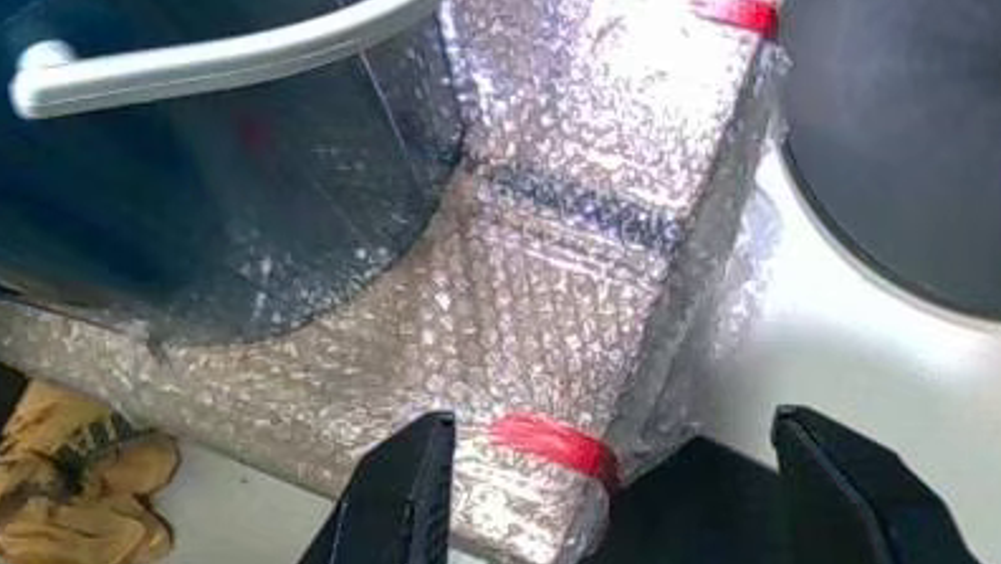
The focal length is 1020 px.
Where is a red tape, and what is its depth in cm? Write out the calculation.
Pixel: (544, 446)
Edge pixels: (498, 420), (617, 469)
Size in pixels = sqrt((617 - 498)^2 + (469 - 420)^2) = 129 px
Real size ≈ 6.3 cm
Depth = focal length * real size / size in pixels = 1020 * 6.3 / 129 = 49.8 cm
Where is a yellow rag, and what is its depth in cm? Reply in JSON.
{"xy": [59, 486], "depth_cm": 77.2}
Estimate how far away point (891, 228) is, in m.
0.660
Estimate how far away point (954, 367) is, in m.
0.664
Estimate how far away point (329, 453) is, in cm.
48.2
